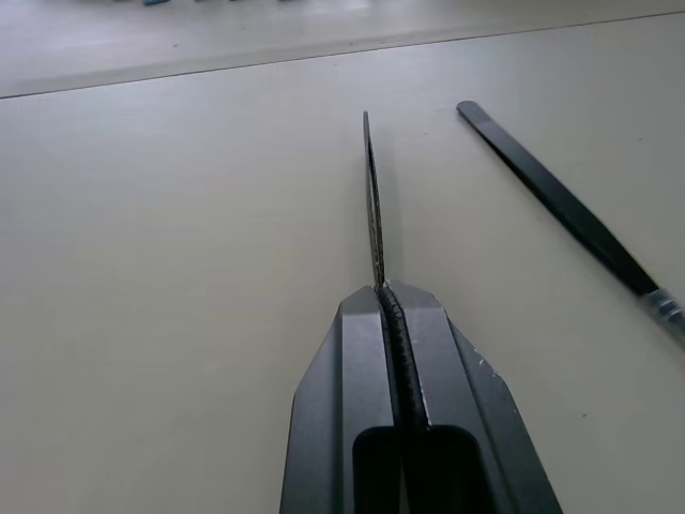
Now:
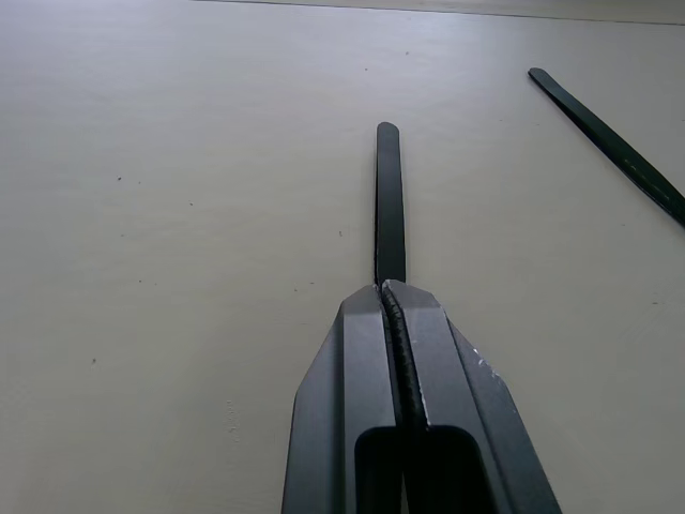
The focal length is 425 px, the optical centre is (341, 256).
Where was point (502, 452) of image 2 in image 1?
on the gripper
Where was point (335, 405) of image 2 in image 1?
on the gripper
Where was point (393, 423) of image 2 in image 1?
on the gripper
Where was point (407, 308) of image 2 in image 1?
on the gripper
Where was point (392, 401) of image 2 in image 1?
on the gripper
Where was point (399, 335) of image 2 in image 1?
on the gripper
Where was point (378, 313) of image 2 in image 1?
on the gripper
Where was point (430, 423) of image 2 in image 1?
on the gripper
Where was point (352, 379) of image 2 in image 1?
on the gripper
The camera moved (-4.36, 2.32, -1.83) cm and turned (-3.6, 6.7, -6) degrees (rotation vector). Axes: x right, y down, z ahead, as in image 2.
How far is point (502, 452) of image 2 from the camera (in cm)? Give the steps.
Match in image 1: it moves with the camera, so can't triangulate
Depth ≈ 5.7 cm
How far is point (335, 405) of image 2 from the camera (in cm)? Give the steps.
Match in image 1: it moves with the camera, so can't triangulate
Depth ≈ 6.2 cm
